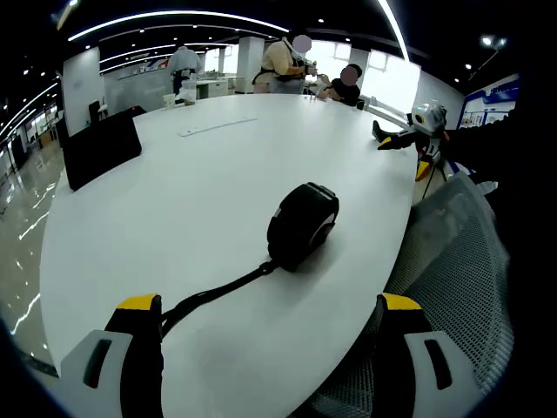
what depth is the point at (x=199, y=198) at
I need it in mm. Leave out the unit.
273

Give me the depth of the point at (x=238, y=222). I need it in mm. Leave out the unit.
249

Farther one, the point at (x=324, y=61) or the point at (x=404, y=178)?
point at (x=324, y=61)

